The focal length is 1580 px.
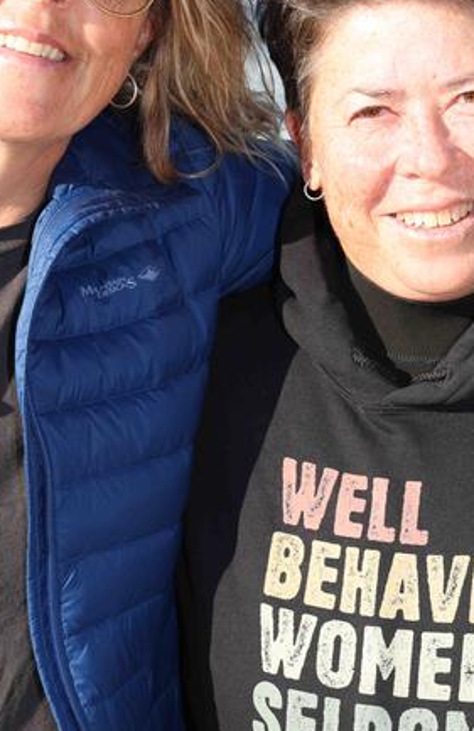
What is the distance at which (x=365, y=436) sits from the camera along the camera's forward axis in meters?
2.31

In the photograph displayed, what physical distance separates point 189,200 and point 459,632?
0.86 m

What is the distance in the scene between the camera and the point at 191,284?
2.51 metres

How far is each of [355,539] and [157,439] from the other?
344mm

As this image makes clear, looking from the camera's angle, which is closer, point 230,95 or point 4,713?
point 4,713

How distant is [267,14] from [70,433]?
0.72 m

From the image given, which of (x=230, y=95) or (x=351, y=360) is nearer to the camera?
(x=351, y=360)

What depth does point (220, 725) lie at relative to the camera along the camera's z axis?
7.74 ft

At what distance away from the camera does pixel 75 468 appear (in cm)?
227

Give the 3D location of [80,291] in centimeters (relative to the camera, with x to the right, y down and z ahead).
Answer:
(-23, -11, 235)

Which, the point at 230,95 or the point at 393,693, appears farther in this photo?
the point at 230,95

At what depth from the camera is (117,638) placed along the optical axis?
2.33 metres

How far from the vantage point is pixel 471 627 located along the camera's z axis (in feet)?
7.18

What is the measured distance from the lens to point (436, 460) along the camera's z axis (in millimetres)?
2263

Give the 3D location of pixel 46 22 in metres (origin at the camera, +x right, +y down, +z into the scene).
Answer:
(-0.28, -0.51, 2.34)

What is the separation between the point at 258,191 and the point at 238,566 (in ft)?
2.29

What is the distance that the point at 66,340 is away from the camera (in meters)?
2.32

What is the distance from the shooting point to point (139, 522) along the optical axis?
7.71 ft

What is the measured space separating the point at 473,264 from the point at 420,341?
156 mm

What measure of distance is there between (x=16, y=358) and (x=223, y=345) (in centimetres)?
41

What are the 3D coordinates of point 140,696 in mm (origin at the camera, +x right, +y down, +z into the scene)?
(-147, 506, 2413)
